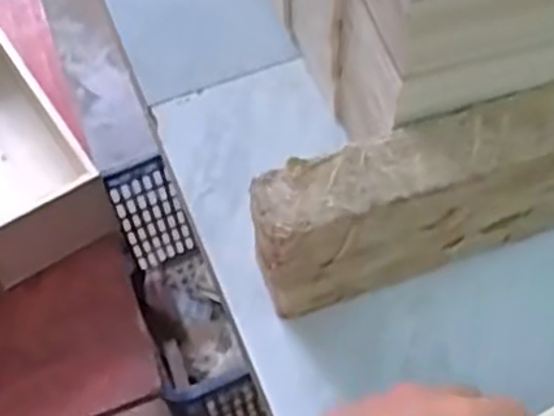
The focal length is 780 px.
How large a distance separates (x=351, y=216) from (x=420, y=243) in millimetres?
68

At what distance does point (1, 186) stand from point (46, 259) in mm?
135

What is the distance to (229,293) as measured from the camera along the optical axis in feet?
1.599

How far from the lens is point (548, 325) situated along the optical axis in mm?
462

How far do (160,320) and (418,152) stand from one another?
840 millimetres

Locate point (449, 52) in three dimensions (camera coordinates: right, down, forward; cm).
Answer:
(8.5, -7.7, 38.4)

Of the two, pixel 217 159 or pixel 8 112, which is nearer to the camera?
pixel 217 159

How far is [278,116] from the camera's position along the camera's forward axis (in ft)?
1.839

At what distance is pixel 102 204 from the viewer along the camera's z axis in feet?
2.454

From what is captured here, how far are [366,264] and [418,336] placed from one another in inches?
2.47

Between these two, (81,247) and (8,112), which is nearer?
(81,247)

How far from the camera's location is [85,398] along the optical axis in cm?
70.1

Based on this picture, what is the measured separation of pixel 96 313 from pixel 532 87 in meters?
0.470

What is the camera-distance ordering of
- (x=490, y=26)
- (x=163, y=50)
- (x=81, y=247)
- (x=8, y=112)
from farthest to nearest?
(x=8, y=112) → (x=81, y=247) → (x=163, y=50) → (x=490, y=26)

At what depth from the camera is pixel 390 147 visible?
0.411 meters

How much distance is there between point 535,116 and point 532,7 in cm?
5.9

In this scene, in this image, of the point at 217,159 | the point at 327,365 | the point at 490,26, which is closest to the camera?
the point at 490,26

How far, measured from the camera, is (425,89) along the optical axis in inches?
15.81

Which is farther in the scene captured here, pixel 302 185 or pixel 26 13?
pixel 26 13

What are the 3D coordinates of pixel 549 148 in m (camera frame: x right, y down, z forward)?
(0.142, -0.031, 0.406)

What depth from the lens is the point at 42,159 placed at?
879 mm

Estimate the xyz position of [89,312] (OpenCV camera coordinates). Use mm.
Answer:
(-176, 98, 742)

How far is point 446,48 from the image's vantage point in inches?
15.03
